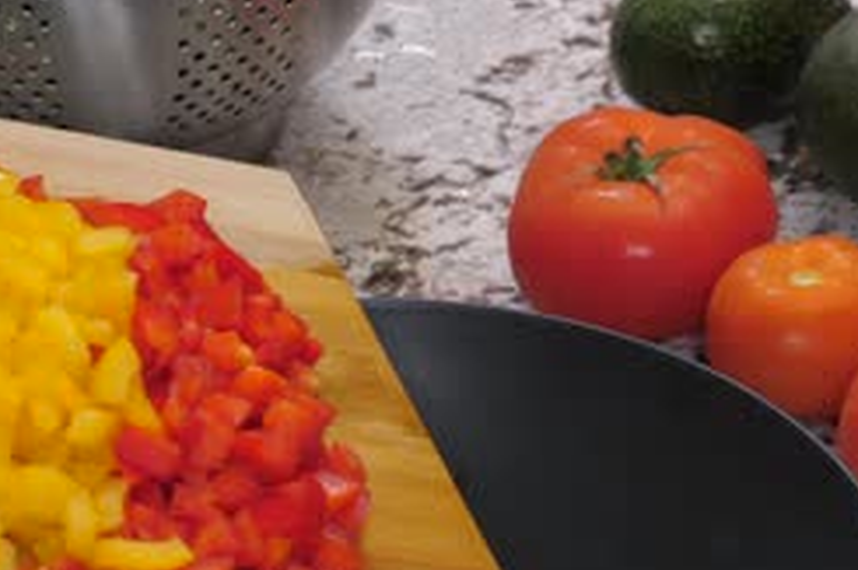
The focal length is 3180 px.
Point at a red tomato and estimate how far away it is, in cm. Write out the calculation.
Position in the image: (639, 218)
Endpoints: (513, 264), (768, 173)
Size in pixels = sqrt((768 - 513)**2 + (264 - 173)**2) = 271 px
Physical size ~ 9.6 cm
Depth = focal length * physical size / size in pixels = 3180 * 9.6 / 271 = 112.6 cm
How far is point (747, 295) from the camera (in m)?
1.09
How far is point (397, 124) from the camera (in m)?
1.28
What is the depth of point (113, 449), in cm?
87.6
